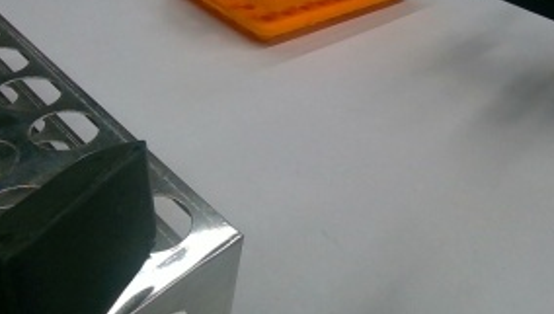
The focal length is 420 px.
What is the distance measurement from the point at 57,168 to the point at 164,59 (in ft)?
0.64

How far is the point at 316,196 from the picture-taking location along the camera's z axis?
0.748ft

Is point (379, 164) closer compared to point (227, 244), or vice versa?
point (227, 244)

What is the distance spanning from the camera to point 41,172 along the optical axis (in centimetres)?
12.0

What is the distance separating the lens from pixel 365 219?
0.22 meters

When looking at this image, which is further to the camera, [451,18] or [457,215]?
[451,18]

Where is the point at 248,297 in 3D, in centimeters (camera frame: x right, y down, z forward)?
(-1.1, 5.8, 18.2)

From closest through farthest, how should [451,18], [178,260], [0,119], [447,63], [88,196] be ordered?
[88,196] < [178,260] < [0,119] < [447,63] < [451,18]

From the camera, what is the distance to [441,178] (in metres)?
0.25

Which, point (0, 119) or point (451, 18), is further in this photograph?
point (451, 18)

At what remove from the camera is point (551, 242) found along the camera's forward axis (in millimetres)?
225

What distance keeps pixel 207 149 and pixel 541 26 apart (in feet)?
1.48

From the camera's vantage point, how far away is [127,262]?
0.08 m

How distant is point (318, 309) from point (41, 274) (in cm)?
14.0

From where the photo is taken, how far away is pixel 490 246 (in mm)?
217

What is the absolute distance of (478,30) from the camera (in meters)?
0.43

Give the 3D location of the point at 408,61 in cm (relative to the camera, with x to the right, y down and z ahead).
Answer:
(11.5, -8.3, 35.4)

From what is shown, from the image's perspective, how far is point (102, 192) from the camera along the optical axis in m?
0.07

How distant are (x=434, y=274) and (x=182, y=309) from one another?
13.4 cm

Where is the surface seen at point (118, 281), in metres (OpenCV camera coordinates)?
(-0.026, 0.021, 0.076)

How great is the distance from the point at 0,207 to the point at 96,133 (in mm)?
34

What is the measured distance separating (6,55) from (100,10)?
7.92 inches

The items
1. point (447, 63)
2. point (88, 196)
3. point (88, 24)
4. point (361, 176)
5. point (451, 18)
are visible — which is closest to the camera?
point (88, 196)
